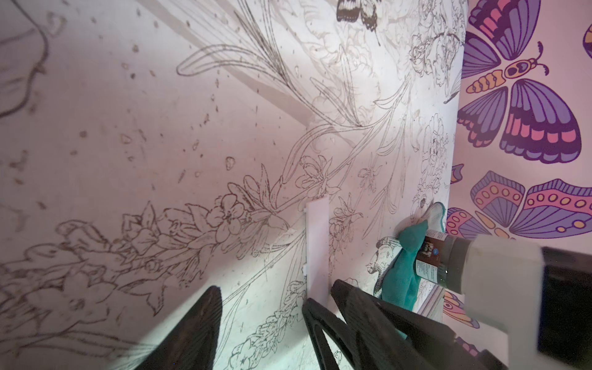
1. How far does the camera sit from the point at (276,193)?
~12.9 cm
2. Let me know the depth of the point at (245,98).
~10.9 cm
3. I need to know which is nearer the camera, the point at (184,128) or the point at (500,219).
the point at (184,128)
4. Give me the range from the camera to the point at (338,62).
~15.4 cm
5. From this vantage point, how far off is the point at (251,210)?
~11.9 cm
